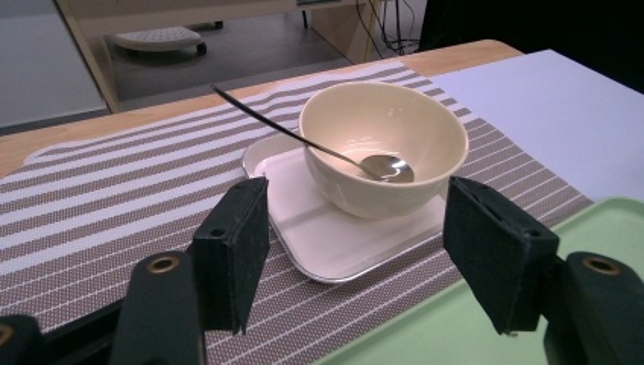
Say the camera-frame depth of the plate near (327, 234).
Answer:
That's 9.7 inches.
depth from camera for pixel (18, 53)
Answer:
It's 39.7 inches away.
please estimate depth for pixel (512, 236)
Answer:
2.8 inches.
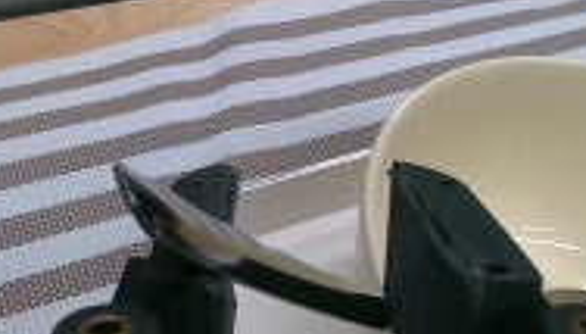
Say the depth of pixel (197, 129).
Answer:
That's 9.5 inches.
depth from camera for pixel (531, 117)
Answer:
It's 7.4 inches away.
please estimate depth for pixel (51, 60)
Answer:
10.6 inches.
